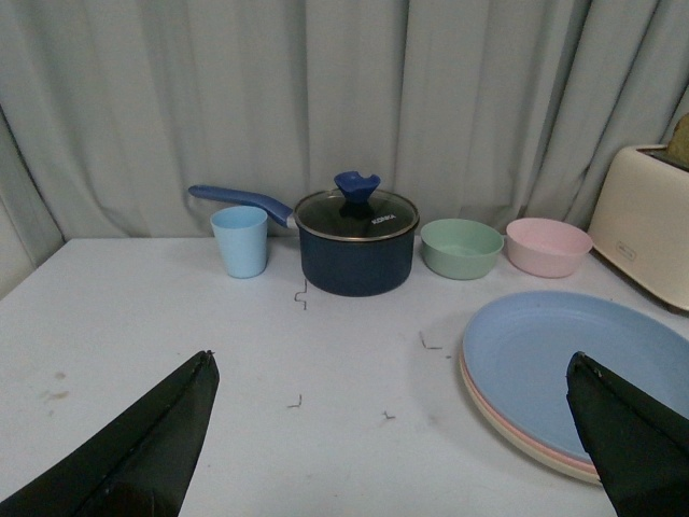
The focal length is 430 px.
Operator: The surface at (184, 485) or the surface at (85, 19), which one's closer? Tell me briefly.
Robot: The surface at (184, 485) is nearer.
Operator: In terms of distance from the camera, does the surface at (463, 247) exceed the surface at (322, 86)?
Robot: yes
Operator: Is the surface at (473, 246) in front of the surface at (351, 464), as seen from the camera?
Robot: no
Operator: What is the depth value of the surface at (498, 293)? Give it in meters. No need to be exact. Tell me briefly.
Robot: That's 0.58 m.
